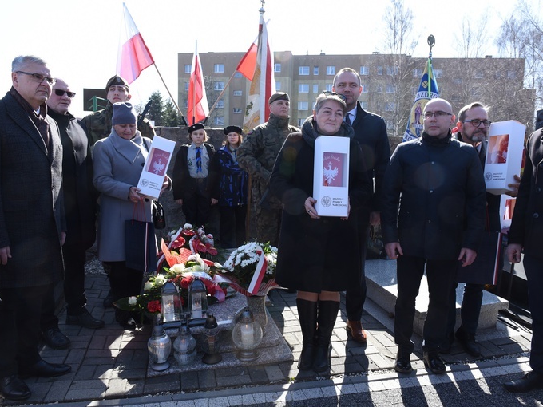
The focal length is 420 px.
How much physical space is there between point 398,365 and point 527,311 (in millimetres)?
2436

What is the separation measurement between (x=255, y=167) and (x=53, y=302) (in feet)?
8.01

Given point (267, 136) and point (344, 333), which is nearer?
point (344, 333)

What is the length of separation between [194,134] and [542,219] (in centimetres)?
496

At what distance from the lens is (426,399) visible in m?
2.99

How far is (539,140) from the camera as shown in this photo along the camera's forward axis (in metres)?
3.11

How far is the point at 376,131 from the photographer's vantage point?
3841 millimetres

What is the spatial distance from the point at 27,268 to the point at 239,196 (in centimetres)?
403

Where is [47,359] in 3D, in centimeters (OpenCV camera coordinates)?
(-184, 129, 348)

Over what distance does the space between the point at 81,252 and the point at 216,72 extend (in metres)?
50.7

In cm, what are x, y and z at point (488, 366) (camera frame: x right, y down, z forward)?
(184, 139, 350)

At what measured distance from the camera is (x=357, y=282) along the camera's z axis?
3252mm

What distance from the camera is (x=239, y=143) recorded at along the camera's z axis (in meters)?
6.99

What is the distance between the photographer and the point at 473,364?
3532 mm

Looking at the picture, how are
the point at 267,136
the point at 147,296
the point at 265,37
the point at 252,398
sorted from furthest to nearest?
1. the point at 265,37
2. the point at 267,136
3. the point at 147,296
4. the point at 252,398

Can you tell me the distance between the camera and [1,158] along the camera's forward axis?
284 cm

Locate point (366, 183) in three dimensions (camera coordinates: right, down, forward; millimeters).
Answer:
(759, -162, 3297)

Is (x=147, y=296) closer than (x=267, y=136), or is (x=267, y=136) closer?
(x=147, y=296)

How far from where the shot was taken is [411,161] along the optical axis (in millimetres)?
3267

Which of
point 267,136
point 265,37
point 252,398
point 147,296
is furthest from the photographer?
point 265,37

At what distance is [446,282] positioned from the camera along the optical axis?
330cm

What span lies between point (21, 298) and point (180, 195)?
3.66 meters

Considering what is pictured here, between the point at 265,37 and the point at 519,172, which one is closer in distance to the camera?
the point at 519,172
